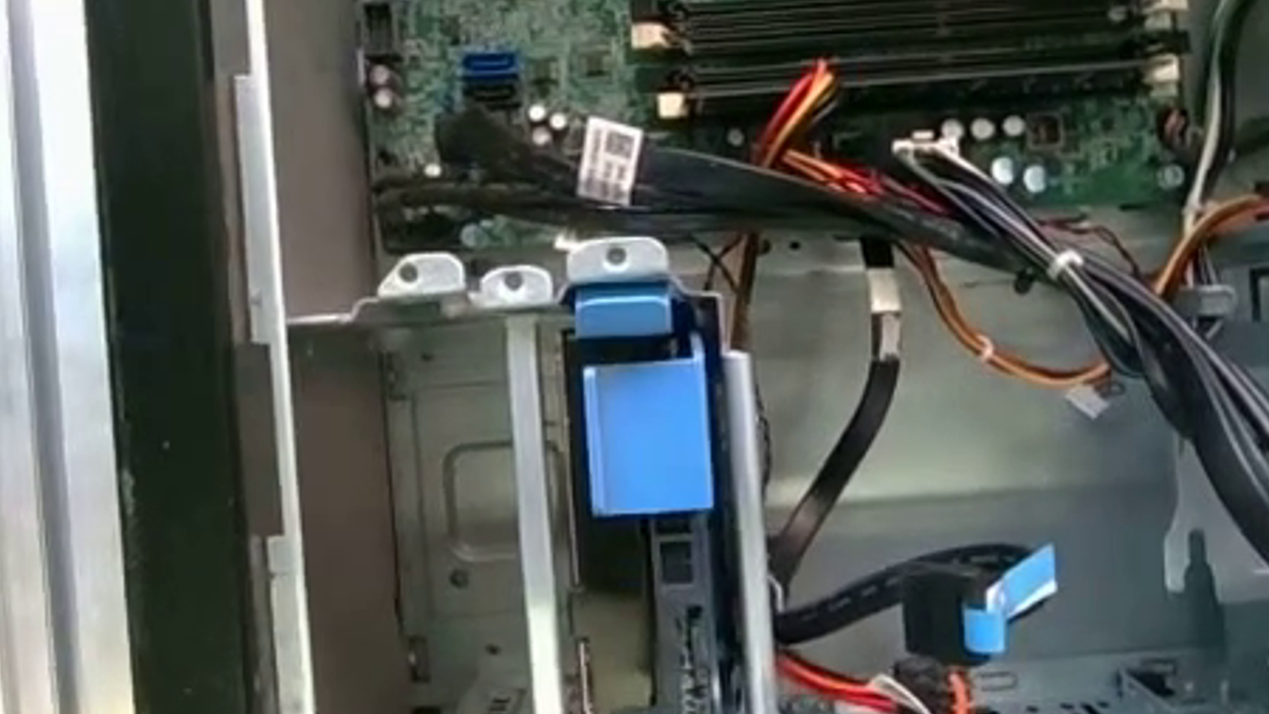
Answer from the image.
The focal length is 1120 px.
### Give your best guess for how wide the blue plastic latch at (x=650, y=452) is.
21 mm

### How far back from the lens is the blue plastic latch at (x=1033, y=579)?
180 mm

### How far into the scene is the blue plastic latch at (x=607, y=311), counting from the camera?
189 mm

